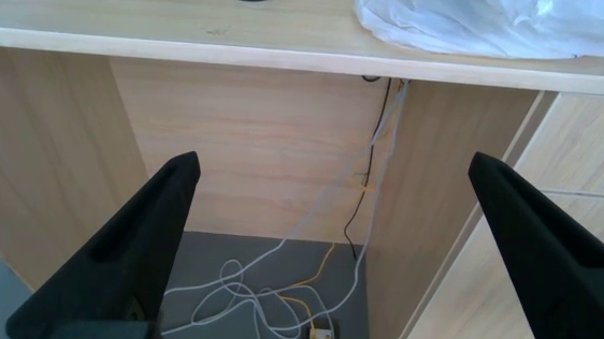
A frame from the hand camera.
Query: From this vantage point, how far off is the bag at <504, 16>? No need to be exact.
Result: approximately 11 inches
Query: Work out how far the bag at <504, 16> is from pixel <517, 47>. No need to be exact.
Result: approximately 2 inches
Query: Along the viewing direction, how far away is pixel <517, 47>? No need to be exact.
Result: approximately 12 inches
